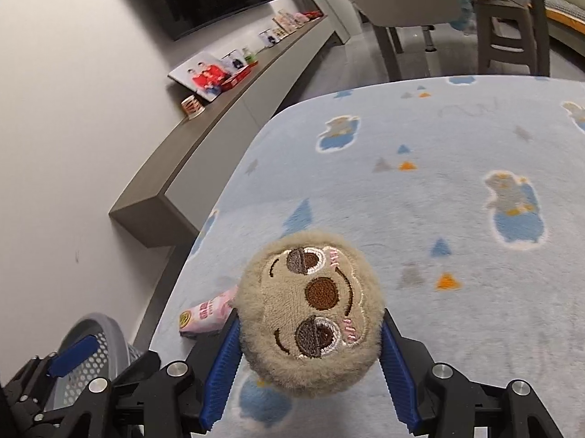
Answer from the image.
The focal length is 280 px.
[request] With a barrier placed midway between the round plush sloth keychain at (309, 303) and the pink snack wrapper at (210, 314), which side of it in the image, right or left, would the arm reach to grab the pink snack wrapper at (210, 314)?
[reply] left
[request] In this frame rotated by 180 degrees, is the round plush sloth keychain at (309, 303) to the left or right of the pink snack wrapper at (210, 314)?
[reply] left
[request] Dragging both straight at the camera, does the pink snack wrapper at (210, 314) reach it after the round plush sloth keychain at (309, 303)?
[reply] yes
